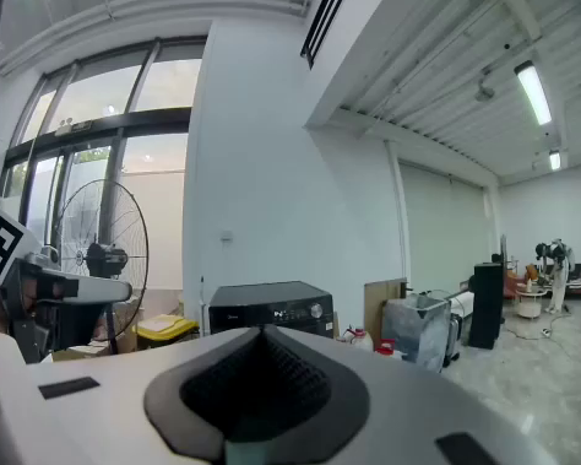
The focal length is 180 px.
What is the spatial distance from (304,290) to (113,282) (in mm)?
976

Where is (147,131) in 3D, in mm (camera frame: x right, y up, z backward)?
(-1686, 1244, -1697)

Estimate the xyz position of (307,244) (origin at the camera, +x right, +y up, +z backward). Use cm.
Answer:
(15.7, -11.5, -175.4)

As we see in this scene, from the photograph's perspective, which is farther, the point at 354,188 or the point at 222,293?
the point at 354,188

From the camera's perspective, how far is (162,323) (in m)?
1.114

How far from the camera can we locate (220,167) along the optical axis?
1588 mm

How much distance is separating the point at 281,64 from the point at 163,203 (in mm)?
2303

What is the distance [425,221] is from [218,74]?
3.490 meters

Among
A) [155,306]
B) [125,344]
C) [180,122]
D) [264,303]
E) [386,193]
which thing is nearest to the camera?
[264,303]

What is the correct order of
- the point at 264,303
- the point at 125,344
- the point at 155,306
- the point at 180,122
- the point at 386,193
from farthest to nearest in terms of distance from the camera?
the point at 386,193 > the point at 180,122 > the point at 155,306 > the point at 125,344 > the point at 264,303

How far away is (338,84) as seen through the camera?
1.343 metres

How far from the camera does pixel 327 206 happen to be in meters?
1.878

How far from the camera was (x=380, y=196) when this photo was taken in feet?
7.004

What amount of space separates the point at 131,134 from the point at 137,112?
0.286 metres

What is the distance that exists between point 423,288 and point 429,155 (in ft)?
7.085

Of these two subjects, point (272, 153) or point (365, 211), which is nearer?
point (272, 153)

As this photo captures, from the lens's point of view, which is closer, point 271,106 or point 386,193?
point 271,106

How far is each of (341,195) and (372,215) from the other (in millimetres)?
443

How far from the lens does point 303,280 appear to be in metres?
1.699

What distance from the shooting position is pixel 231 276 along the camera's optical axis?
1505 mm

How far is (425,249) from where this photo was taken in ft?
8.277

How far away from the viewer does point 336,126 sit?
6.797ft

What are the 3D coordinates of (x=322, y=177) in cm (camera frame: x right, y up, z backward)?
(34.4, 57.6, -190.8)
